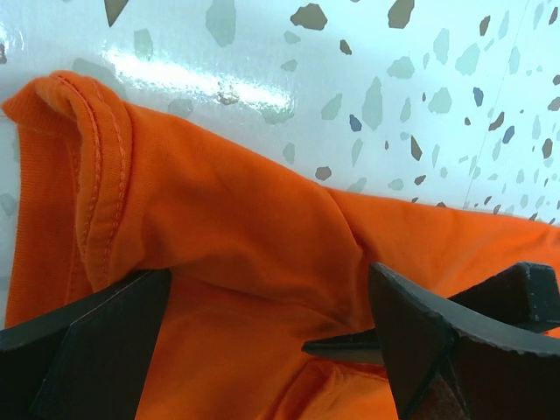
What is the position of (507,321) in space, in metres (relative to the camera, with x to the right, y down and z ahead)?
(0.073, 0.036, 0.111)

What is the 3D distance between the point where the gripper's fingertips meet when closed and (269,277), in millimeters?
14

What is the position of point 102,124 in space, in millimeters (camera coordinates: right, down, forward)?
(-56, -27, 103)

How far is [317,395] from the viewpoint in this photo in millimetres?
203

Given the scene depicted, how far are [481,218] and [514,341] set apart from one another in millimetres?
222

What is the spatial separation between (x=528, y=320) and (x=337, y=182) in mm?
108

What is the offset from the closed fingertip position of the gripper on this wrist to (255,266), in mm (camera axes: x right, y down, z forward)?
(-6, 0, 6)

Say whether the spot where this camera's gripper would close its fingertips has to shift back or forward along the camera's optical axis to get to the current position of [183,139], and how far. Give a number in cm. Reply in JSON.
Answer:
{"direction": "back", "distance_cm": 2.3}

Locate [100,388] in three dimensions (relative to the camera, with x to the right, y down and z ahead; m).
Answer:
(-0.051, 0.048, 0.092)

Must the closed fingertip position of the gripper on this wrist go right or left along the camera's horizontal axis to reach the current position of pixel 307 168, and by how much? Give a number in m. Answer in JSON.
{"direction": "right", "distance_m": 0.019}

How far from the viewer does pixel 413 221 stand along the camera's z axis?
0.704 ft

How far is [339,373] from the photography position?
0.21 meters

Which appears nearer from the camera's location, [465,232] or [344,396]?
[344,396]

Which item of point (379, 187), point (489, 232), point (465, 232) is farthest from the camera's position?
point (489, 232)

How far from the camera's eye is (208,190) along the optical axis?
134mm

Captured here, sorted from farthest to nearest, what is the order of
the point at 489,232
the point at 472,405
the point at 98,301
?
the point at 489,232 → the point at 98,301 → the point at 472,405

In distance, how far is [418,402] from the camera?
3.73 inches

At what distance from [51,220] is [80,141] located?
30 millimetres

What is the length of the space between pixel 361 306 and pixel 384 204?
61mm

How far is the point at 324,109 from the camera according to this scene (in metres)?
0.17

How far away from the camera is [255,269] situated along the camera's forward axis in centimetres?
15.5

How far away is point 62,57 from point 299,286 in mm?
133

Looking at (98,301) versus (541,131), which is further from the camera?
(541,131)

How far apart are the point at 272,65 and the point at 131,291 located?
0.11 metres

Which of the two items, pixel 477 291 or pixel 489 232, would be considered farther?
pixel 489 232

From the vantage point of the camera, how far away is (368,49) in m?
0.17

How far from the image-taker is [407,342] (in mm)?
103
